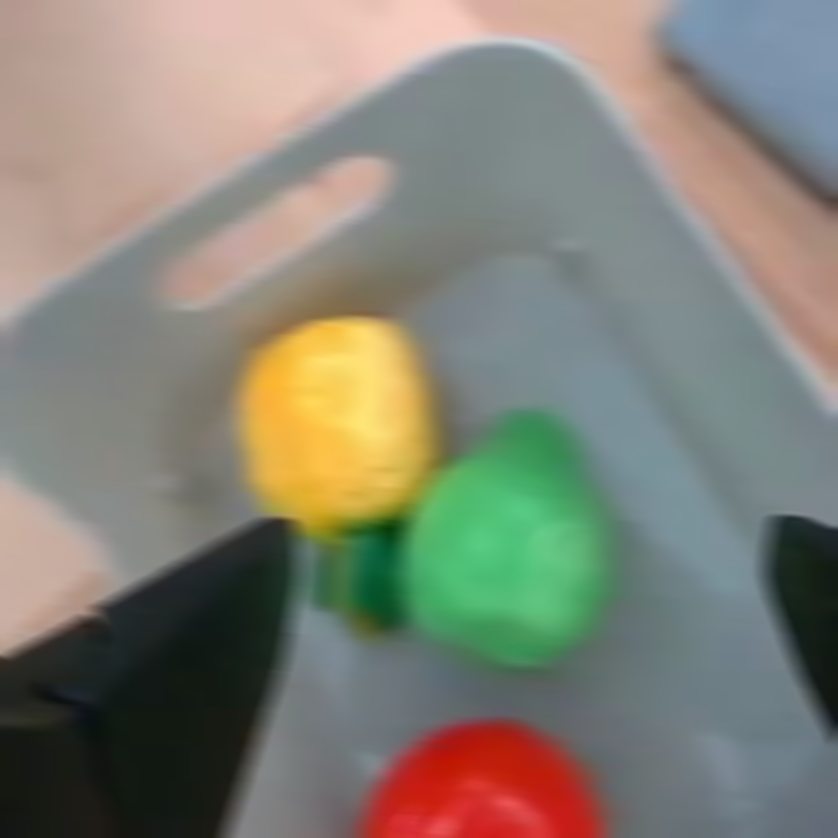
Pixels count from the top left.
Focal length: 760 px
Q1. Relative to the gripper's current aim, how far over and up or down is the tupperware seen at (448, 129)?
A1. 1.5 centimetres to the left; 6.0 centimetres up.

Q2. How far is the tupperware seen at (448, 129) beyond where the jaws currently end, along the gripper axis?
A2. 7.2 centimetres.

